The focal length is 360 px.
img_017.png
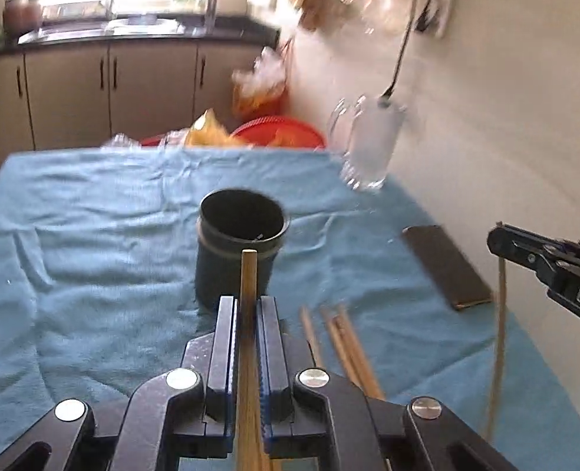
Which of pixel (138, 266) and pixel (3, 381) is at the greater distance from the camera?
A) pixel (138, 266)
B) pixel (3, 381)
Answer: A
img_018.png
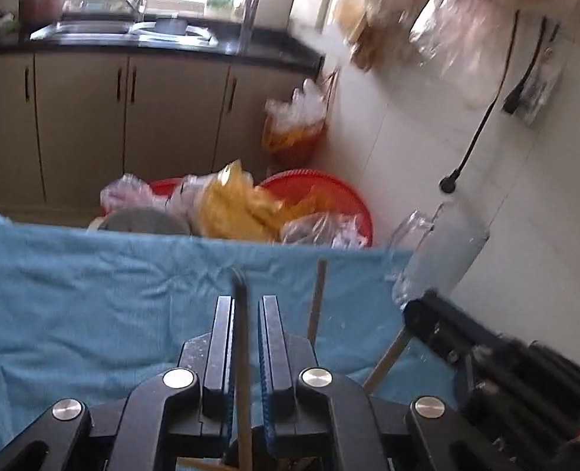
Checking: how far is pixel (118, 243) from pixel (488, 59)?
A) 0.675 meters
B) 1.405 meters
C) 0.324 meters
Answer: A
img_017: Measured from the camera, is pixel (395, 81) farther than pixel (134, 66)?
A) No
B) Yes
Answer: A
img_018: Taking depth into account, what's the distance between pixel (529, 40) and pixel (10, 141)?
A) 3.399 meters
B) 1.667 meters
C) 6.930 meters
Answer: B
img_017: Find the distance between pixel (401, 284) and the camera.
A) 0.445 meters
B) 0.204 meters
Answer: A
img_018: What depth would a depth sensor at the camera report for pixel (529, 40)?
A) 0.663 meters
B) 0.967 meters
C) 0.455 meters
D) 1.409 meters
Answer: C
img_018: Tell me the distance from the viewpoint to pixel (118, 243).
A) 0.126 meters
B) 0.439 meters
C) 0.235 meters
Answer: B
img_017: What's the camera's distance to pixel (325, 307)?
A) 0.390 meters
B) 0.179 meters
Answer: A
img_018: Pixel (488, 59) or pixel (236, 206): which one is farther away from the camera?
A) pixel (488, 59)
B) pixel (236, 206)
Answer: B
